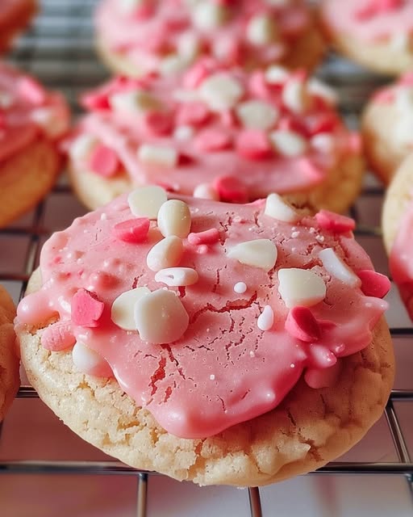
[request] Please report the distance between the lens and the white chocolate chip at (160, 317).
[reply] 19.7 centimetres
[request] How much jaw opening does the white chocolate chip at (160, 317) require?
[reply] 1.0 centimetres
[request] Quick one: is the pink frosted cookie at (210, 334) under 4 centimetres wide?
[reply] no
